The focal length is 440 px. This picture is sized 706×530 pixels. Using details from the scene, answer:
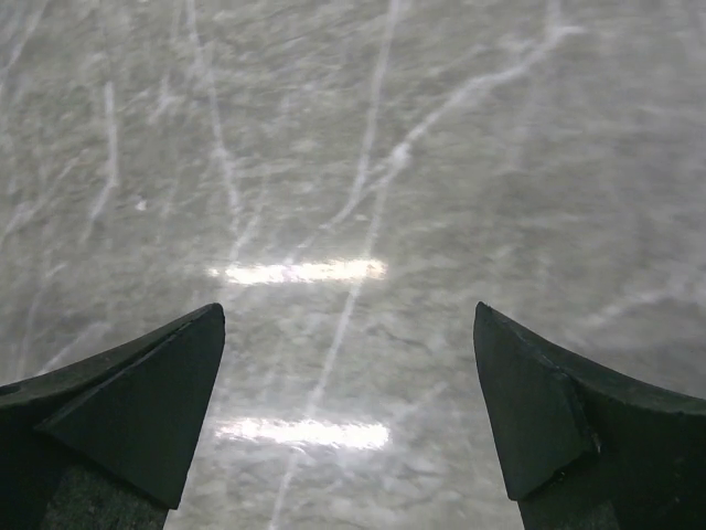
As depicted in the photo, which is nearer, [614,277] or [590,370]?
[590,370]

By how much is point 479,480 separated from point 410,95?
11.01 inches

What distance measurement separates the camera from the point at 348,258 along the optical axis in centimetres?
32.9

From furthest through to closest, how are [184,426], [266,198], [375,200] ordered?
[266,198]
[375,200]
[184,426]

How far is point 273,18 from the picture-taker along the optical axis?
0.36 meters

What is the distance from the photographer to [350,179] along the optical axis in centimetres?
33.4

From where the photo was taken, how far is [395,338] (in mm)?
315

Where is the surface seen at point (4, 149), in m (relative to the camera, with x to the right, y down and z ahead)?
(-0.359, -0.114, 0.432)

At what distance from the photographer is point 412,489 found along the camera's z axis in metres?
0.30

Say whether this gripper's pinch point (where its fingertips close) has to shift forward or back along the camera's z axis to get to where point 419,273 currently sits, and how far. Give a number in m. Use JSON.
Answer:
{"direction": "forward", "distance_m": 0.165}

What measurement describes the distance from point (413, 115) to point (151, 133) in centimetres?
23.5

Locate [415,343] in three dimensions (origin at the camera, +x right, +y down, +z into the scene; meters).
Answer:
(0.038, 0.058, 0.311)

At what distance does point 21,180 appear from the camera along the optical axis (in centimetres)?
42.2

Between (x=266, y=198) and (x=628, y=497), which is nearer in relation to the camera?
(x=628, y=497)

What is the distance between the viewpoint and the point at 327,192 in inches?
13.30

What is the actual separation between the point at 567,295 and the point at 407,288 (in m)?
0.11

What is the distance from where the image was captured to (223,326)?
0.15 metres

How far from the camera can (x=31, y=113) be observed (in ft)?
1.40

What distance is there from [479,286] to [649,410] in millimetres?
244

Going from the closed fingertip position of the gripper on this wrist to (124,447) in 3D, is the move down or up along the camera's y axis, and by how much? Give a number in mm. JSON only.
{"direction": "down", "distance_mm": 20}

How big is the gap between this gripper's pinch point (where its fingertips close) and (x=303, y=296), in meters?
0.19

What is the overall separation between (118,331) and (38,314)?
0.10 metres

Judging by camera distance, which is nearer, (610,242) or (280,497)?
(610,242)

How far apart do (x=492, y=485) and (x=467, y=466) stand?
2.0cm

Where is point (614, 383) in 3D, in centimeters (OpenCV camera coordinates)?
(4.8, 2.3, 8.2)

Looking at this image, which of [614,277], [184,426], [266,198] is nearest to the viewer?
[184,426]

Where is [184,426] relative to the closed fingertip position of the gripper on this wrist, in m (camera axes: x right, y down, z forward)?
(-0.043, 0.026, -0.032)
